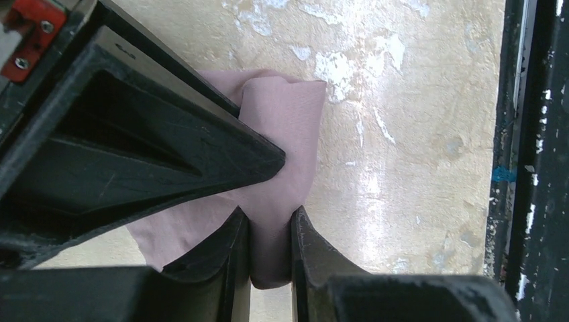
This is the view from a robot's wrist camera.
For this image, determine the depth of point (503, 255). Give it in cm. 17.6 centimetres
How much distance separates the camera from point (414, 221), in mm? 167 millimetres
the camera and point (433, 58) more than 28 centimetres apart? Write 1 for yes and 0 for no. 0
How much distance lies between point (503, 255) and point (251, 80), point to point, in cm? 18.3 centimetres
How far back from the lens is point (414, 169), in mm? 159 millimetres
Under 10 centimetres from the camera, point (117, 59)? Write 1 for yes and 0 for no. 1
